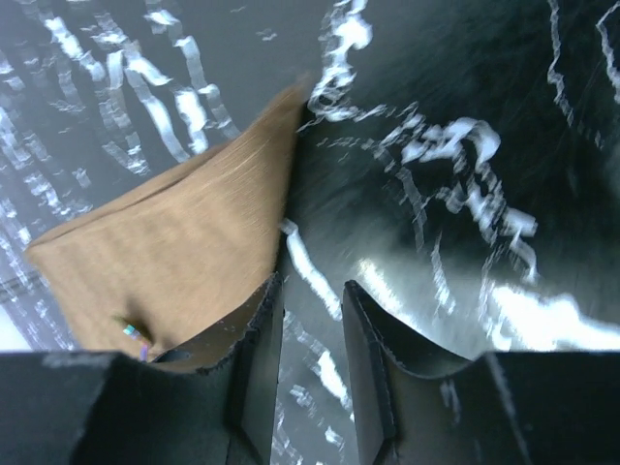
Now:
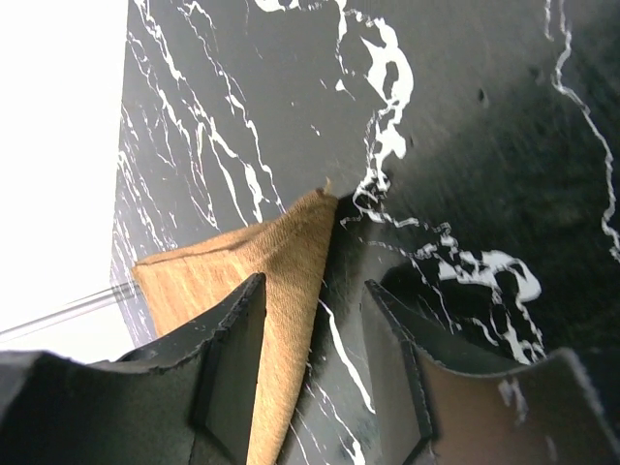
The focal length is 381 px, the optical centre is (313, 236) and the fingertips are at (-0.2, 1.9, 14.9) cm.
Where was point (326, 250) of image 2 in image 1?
[291, 162]
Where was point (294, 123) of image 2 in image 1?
[240, 31]
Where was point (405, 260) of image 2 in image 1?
[367, 154]
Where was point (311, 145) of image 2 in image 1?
[262, 53]
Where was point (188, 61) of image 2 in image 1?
out of view
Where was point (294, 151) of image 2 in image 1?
[243, 63]
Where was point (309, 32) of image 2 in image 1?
out of view
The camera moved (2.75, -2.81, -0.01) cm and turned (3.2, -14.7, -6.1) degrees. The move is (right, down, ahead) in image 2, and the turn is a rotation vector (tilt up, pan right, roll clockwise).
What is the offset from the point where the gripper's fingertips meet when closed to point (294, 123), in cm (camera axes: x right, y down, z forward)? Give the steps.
Same point in image 1: (240, 31)
Lens distortion: small
With the camera's turn undone = (240, 31) rotated by (-3.2, 14.7, 6.1) degrees = (359, 58)
Disparity in x = 359 − 294 = 65 px
Pixels from centre = 359 − 313 = 46 px
Depth = (focal length × move right − pixels from centre × move ahead) ÷ disparity = (381 × 2.75 − 46 × (-0.01)) ÷ 65 = (1047.75 − (-0.46)) ÷ 65 = 1048.21 ÷ 65 = 16.1 cm
Right of the camera = (x − centre x) × depth ÷ focal length = (294 − 313) × 16.1 ÷ 381 = -0.8 cm
Down from the camera = (y − centre y) × depth ÷ focal length = (123 − 236) × 16.1 ÷ 381 = -4.8 cm
Offset = (right, down, depth) − fingertips = (-0.8, -4.8, 16.1) − (-0.2, 1.9, 14.9) = (-0.6, -6.7, 1.2) cm
Between the fingers? no
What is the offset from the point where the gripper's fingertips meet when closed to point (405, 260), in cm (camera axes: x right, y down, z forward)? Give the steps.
Same point in image 1: (367, 154)
Lens distortion: small
With the camera's turn undone = (367, 154) rotated by (-3.2, 14.7, 6.1) degrees = (480, 183)
Disparity in y = 183 − 260 = -77 px
Pixels from centre = 183 − 236 = -53 px
Depth = (focal length × move down − pixels from centre × move ahead) ÷ disparity = (381 × (-2.81) − (-53) × (-0.01)) ÷ (-77) = (-1070.61 − 0.53) ÷ (-77) = -1071.14 ÷ (-77) = 13.9 cm
Right of the camera = (x − centre x) × depth ÷ focal length = (405 − 313) × 13.9 ÷ 381 = 3.4 cm
Down from the camera = (y − centre y) × depth ÷ focal length = (260 − 236) × 13.9 ÷ 381 = 0.9 cm
Offset = (right, down, depth) − fingertips = (3.4, 0.9, 13.9) − (-0.2, 1.9, 14.9) = (3.6, -1.0, -1.0) cm
Between the fingers? maybe
